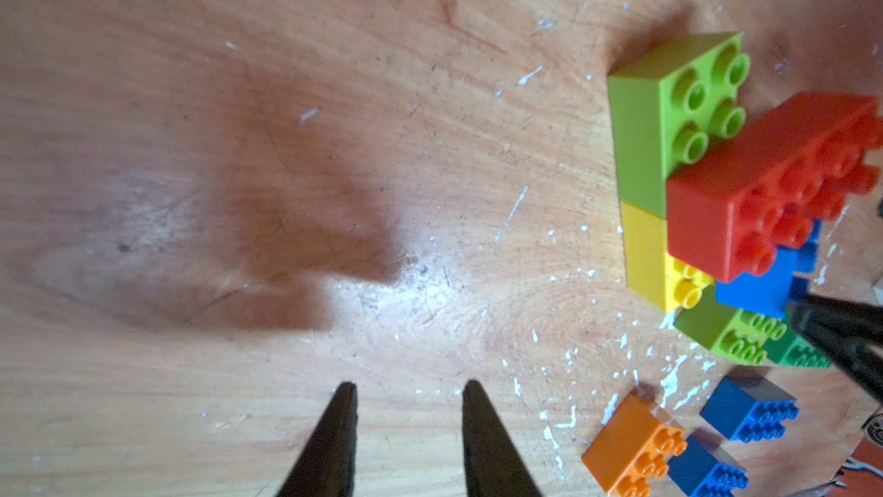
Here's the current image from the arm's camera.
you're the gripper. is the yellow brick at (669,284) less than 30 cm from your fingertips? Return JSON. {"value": true}
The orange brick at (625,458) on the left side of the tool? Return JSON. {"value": false}
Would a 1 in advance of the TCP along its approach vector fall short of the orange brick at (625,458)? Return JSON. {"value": true}
